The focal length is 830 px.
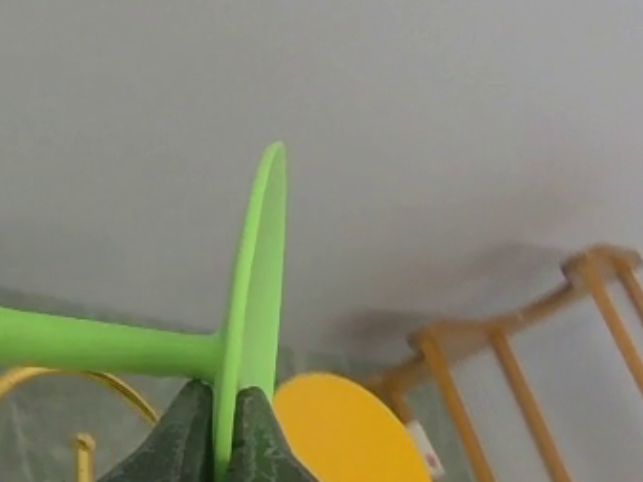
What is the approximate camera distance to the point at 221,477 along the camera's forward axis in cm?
9.9

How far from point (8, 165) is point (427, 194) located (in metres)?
0.312

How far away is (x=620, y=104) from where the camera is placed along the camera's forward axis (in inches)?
24.03

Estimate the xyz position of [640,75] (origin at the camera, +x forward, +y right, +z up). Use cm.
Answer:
(58.7, 21.5, 11.1)

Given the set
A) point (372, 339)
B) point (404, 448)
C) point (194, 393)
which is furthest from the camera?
point (372, 339)

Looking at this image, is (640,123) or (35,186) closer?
(35,186)

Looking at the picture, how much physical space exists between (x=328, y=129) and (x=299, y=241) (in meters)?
0.137

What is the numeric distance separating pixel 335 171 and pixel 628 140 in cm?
23.3

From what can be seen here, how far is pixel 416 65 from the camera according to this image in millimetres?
523

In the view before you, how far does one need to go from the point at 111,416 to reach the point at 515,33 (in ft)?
1.291

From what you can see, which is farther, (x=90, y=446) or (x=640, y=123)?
(x=640, y=123)

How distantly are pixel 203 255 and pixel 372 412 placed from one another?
0.398 metres

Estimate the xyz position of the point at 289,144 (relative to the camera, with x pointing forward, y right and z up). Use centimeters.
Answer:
(55.8, -2.2, 6.4)

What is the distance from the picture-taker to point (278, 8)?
1.501 ft

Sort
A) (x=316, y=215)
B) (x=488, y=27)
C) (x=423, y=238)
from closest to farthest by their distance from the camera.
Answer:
(x=488, y=27) < (x=316, y=215) < (x=423, y=238)

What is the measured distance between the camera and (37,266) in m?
0.606

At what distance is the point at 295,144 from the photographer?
0.559 metres

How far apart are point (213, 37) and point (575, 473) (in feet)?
2.169

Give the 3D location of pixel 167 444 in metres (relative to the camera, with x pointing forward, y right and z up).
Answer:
(0.110, -0.021, -0.028)

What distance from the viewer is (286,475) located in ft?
0.324

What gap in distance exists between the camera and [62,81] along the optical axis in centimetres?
46.2

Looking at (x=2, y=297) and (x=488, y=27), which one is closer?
(x=488, y=27)

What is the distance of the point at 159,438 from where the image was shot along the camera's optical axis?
11.1 cm
